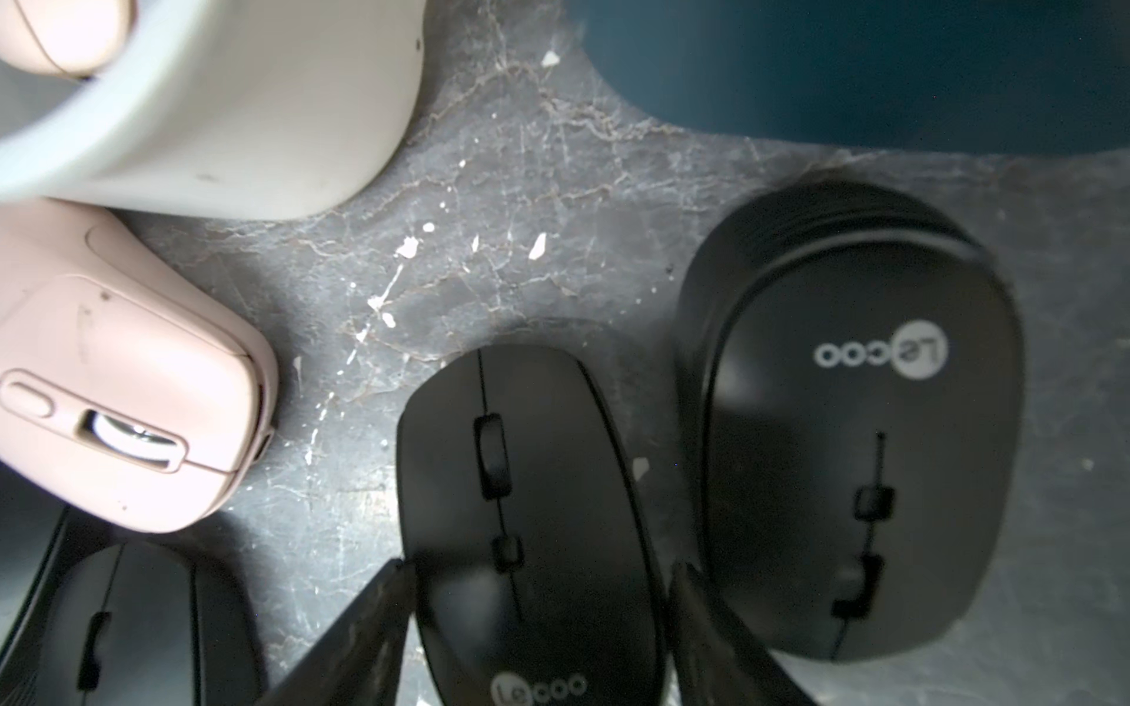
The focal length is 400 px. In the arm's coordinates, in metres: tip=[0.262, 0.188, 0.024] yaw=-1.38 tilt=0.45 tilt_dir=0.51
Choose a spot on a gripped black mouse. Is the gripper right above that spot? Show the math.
Gripped black mouse: at (519, 489)
Spot straight below the gripper: (546, 578)
Offset right in the image ≈ -0.005 m
Offset up in the image ≈ 0.023 m
Image right, in the arm's axes = (cos(yaw), sin(yaw)) = (cos(-1.38), sin(-1.38)) = (0.190, -0.982)
Image up, in the arm's axes = (-sin(yaw), cos(yaw)) = (0.982, 0.190)
Move = offset right · image right + offset up · image up = -0.005 · (0.190, -0.982) + 0.023 · (0.982, 0.190) = (0.022, 0.009) m
New position = tip + move = (0.262, 0.188) + (0.022, 0.009) = (0.284, 0.197) m
Distance to move = √(0.022² + 0.009²) = 0.024 m
Lined up (within 0.02 m)? 0.024 ≥ 0.02, so no
